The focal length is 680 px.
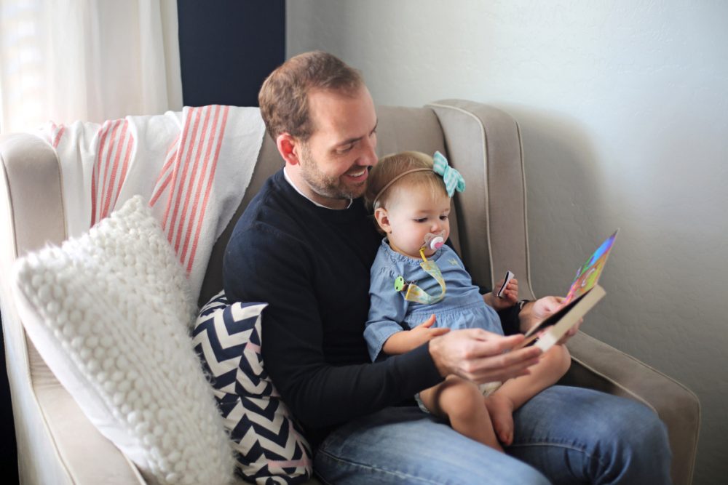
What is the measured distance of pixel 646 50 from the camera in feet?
5.24

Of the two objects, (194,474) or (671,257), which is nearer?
(194,474)

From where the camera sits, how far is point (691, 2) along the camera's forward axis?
4.98 ft

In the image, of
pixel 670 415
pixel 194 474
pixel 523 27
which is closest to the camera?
pixel 194 474

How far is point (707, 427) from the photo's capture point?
1.71 meters

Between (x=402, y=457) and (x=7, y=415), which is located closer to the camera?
(x=402, y=457)

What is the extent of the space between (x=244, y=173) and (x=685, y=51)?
1040mm

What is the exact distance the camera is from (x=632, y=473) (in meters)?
1.16

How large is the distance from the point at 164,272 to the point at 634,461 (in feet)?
2.97

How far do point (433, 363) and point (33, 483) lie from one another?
0.87 m

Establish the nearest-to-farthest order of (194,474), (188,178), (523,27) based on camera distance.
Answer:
(194,474) < (188,178) < (523,27)

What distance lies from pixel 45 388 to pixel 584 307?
36.8 inches

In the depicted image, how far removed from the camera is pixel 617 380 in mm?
1329

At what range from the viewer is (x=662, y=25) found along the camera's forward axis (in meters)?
1.57

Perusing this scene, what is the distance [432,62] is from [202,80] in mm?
719

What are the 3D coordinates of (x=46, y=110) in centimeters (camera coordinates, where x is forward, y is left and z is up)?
(160, 75, 31)

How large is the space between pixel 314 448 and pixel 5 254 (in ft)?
2.25

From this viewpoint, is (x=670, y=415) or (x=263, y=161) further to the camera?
(x=263, y=161)

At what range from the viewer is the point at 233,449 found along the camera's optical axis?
3.94 feet

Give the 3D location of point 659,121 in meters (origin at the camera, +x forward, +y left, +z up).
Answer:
(1.62, -0.70, 0.29)

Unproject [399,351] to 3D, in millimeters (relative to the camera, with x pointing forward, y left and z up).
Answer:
(1269, -66, -204)

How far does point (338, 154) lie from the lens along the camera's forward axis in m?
1.30

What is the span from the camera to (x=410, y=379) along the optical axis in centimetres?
115
